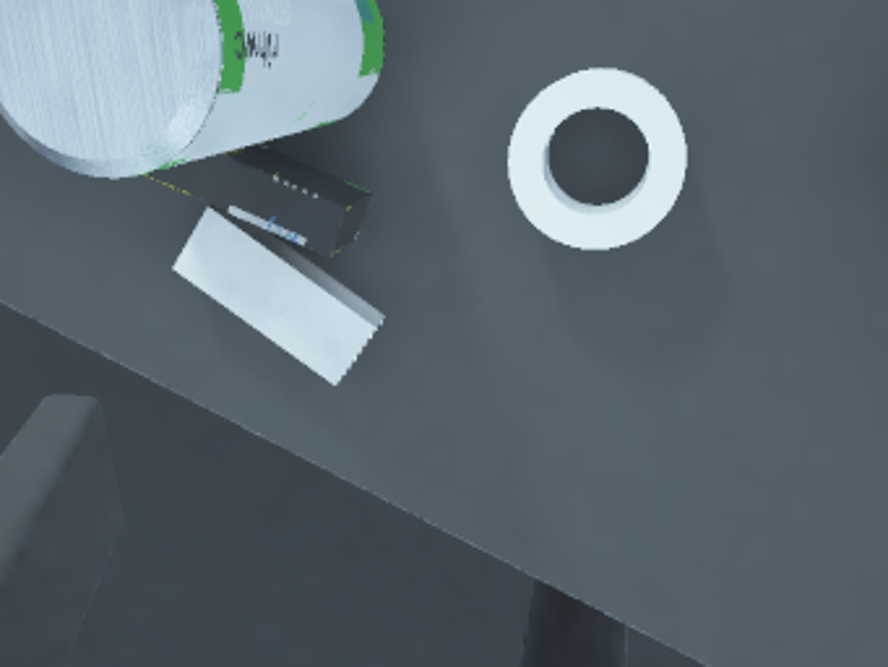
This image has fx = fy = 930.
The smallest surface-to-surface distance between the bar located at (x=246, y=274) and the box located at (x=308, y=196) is 0.6 cm.
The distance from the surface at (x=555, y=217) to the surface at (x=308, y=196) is 7.7 cm.
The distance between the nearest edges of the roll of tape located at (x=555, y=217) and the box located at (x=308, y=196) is 4.9 cm.
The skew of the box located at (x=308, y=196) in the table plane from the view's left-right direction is 21 degrees.
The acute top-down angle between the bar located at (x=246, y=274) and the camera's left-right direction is 34 degrees.
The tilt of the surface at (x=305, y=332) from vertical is 90 degrees.
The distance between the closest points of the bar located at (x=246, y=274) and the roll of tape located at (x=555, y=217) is 6.5 cm.
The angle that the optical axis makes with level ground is 70 degrees.
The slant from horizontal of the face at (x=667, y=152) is 0 degrees.
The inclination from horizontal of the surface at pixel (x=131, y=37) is 0 degrees.
